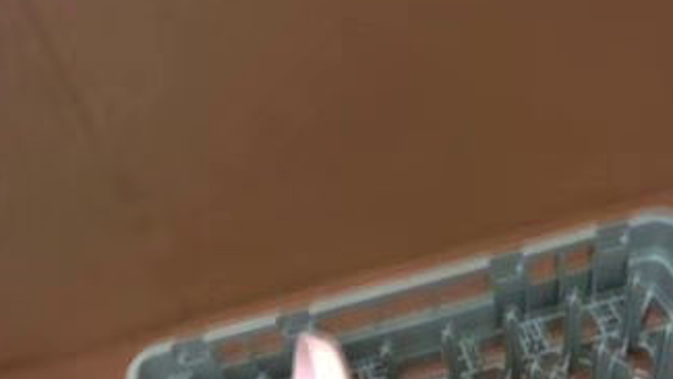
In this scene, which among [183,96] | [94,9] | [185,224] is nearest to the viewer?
[94,9]

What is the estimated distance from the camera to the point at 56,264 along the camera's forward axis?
664 mm

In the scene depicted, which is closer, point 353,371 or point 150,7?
point 150,7

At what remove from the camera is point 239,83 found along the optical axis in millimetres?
572

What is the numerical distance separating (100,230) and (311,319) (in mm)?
231

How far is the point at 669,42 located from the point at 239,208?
0.419 meters

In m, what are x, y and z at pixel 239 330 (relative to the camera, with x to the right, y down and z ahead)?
(-0.083, 0.121, 0.569)

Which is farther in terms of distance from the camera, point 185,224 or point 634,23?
point 185,224

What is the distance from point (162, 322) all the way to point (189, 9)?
0.364 meters

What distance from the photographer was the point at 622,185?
707 millimetres

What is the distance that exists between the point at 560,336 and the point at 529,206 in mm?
164

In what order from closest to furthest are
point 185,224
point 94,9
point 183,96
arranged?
point 94,9, point 183,96, point 185,224

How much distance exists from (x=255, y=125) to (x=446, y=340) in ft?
0.831

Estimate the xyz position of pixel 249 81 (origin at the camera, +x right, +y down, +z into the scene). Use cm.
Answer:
(-7.2, -8.8, 57.1)

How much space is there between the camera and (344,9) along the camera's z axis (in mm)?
546

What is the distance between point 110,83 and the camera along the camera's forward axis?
21.81 inches

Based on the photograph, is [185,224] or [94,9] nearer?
[94,9]

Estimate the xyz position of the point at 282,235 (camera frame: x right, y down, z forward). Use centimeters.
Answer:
(-5.4, 4.7, 68.4)

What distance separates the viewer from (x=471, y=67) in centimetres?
59.5

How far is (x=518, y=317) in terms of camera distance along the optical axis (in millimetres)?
587

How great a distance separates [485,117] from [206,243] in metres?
0.298

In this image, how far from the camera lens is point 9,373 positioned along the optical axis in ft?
2.437

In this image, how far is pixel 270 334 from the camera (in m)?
0.574
